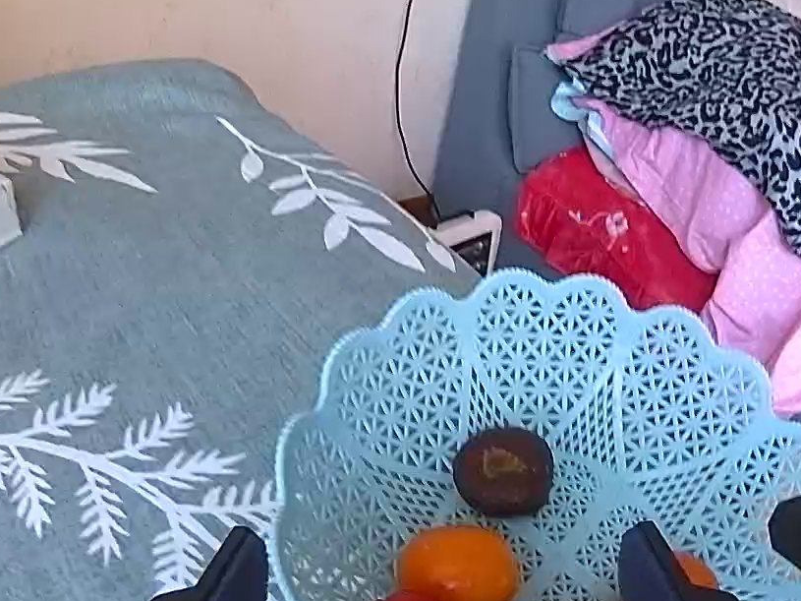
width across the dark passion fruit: 39 millimeters.
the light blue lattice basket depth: 268 millimeters.
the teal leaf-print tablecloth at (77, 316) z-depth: 268 millimeters.
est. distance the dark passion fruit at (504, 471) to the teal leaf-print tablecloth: 224 millimeters.
